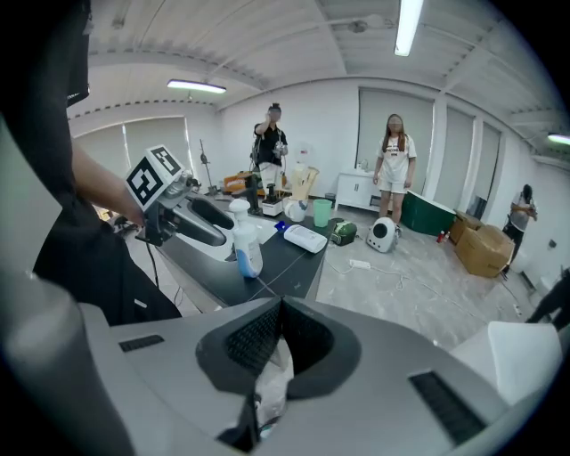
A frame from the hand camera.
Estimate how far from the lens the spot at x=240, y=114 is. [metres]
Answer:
The camera is 2.9 m from the spot at x=240, y=114.
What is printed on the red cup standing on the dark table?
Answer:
The cup on the table is green, not red.
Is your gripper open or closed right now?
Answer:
It looks partly open.
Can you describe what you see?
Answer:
I see a bright white room where a dark table holds a spray bottle, a green cup and other items, with a person holding a gripper beside it, more people standing further back, and cardboard boxes on the floor.
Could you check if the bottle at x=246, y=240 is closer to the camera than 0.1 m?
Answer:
No.
